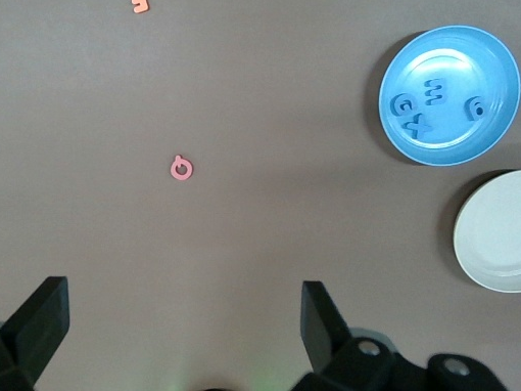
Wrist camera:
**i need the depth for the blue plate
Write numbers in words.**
twenty-three inches

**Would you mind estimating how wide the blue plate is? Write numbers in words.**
eight inches

